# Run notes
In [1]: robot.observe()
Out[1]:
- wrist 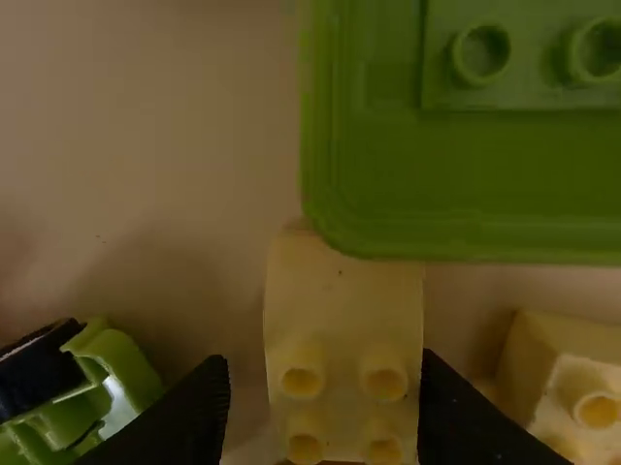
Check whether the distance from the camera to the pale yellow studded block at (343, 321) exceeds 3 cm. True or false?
True.

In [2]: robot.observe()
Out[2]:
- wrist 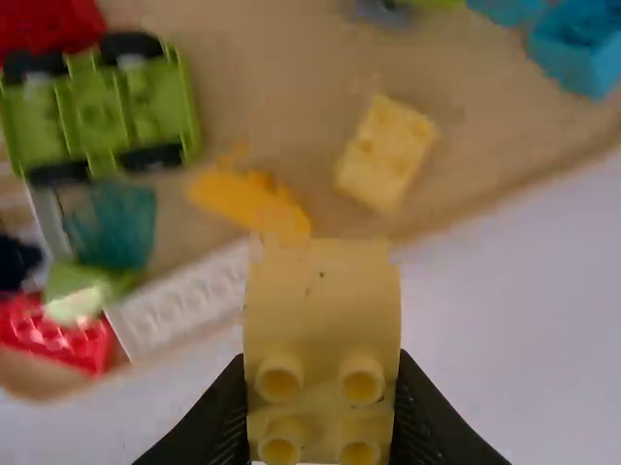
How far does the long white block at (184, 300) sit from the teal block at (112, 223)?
5.6 cm.

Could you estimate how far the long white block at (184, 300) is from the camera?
19.4 cm.

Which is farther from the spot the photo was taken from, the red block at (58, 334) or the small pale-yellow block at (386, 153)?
The red block.

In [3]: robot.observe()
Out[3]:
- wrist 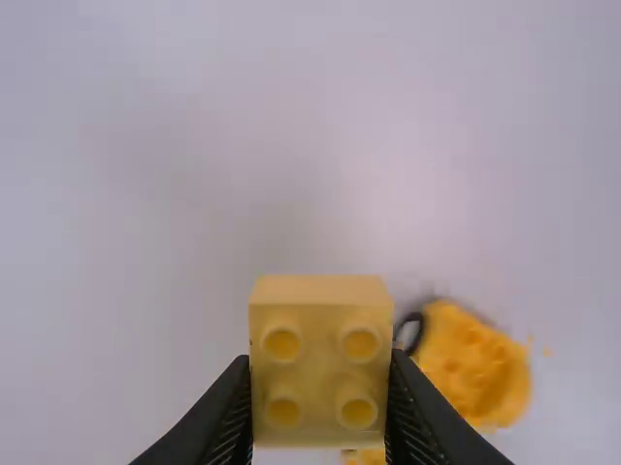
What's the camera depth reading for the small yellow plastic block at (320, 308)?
8.8 cm.

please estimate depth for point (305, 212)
18.6 cm.

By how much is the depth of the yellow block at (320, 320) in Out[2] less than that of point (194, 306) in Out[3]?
11.3 cm.

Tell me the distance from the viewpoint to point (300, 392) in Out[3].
8.8 cm.

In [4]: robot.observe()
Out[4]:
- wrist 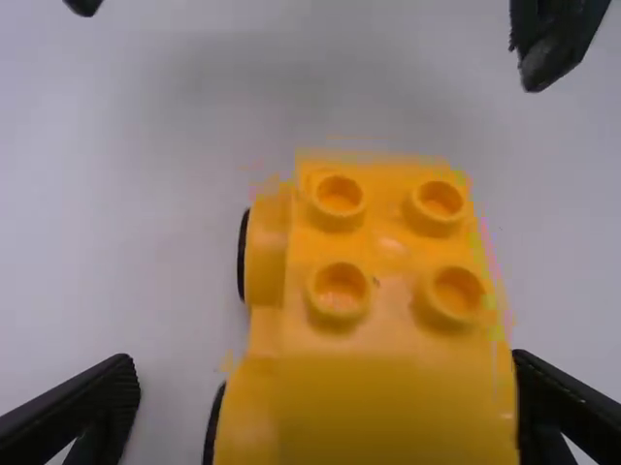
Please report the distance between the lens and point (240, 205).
13.6 cm.

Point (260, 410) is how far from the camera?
6.4 cm.

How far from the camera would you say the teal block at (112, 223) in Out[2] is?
19.5 cm.

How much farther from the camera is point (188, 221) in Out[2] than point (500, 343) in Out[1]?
10.6 cm.

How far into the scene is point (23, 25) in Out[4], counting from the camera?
19.0 cm.

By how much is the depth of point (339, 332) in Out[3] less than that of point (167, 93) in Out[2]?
8.9 cm.

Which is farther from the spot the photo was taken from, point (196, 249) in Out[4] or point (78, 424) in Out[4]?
Point (196, 249) in Out[4].

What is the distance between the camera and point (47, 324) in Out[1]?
10.8 cm.

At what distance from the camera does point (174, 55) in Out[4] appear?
18.4 cm.

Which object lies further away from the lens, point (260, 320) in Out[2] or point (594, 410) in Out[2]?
Point (594, 410) in Out[2].

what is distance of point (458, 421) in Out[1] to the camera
6.5 cm.

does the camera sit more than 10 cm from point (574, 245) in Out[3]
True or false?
True.

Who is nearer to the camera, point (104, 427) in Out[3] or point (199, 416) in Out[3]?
Point (199, 416) in Out[3].

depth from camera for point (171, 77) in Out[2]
17.4 cm.

